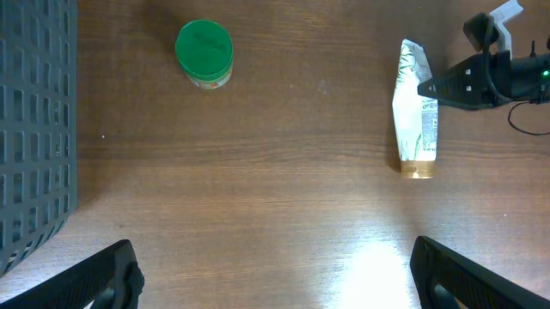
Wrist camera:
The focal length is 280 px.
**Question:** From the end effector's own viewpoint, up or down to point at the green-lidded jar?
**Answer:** up

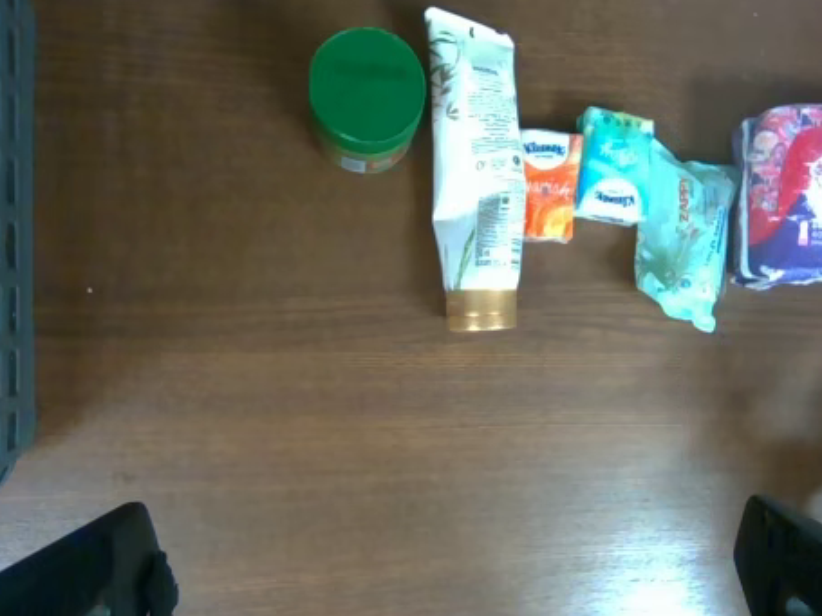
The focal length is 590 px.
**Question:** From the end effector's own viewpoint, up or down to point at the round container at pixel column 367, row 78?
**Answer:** up

